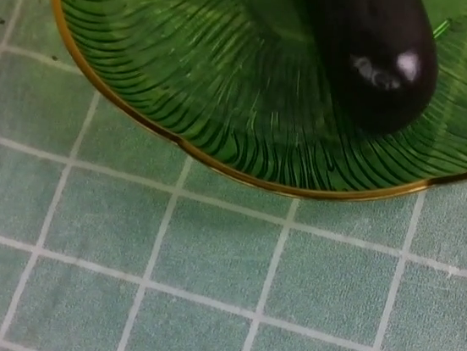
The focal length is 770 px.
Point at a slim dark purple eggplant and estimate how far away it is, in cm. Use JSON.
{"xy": [362, 2], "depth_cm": 28.2}
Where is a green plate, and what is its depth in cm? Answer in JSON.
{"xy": [189, 43], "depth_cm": 32.4}
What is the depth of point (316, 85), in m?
0.32
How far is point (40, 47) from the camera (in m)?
0.33
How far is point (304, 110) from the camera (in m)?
0.31
